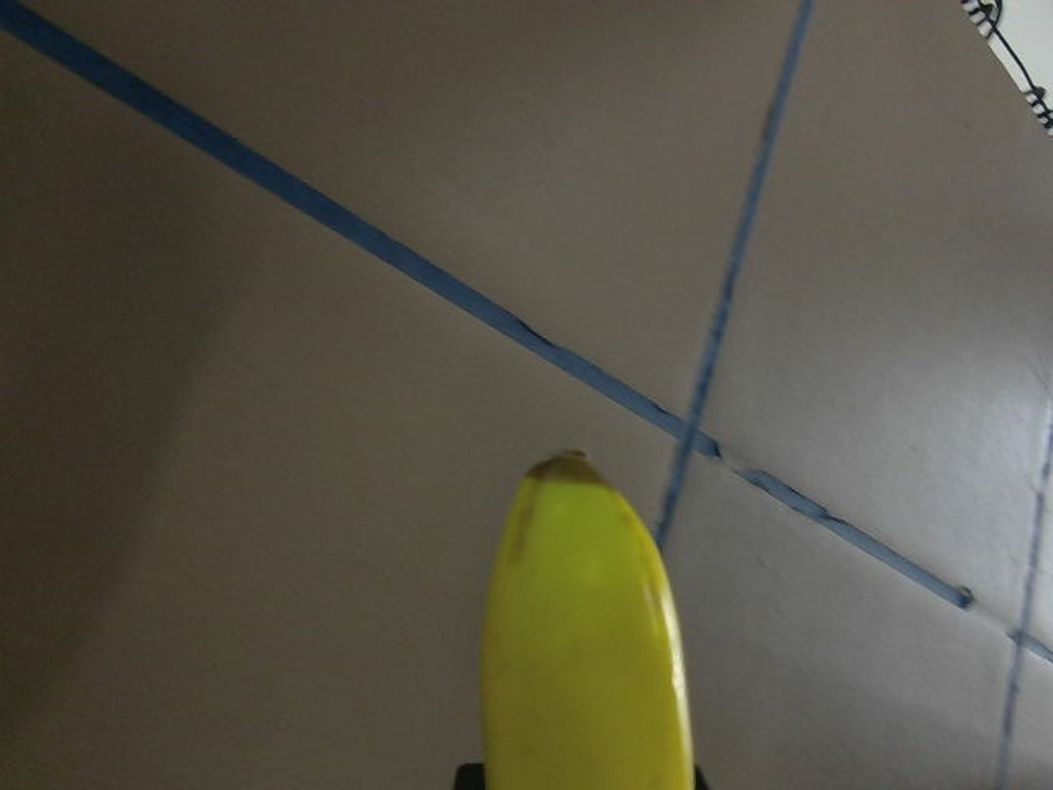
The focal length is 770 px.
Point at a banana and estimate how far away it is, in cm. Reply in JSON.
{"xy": [583, 659], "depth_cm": 12.6}
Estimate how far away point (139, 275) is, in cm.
25.0
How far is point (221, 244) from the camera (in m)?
0.265
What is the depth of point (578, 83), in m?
0.353
